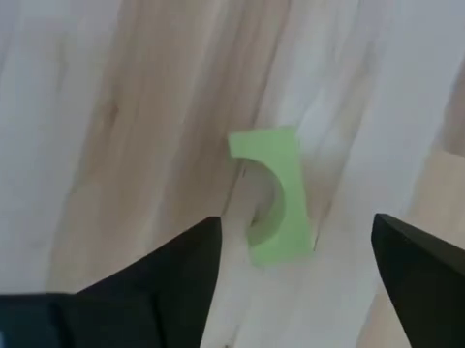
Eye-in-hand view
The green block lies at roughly 145 mm from the camera.
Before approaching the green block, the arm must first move 6 mm to the left and 21 mm down.
